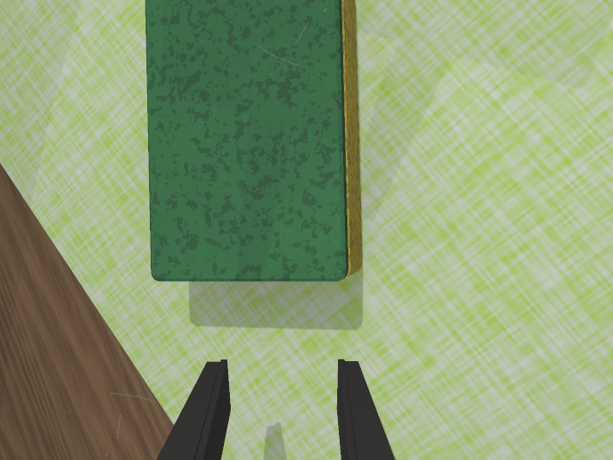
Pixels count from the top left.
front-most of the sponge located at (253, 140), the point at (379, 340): the sponge located at (253, 140)
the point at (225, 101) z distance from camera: 148 millimetres
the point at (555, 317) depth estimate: 155 millimetres
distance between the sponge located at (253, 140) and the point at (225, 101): 15 millimetres
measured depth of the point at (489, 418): 160 millimetres
